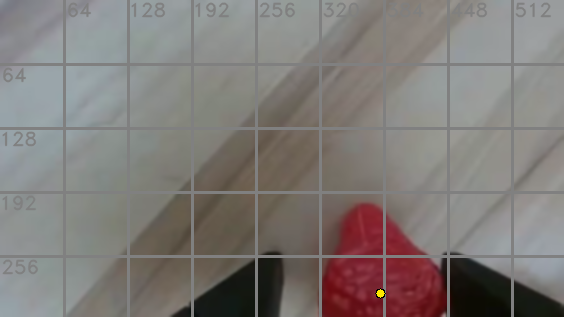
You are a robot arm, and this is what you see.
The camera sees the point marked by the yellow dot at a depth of 91 mm.
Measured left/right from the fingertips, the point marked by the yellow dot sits 2 mm right.
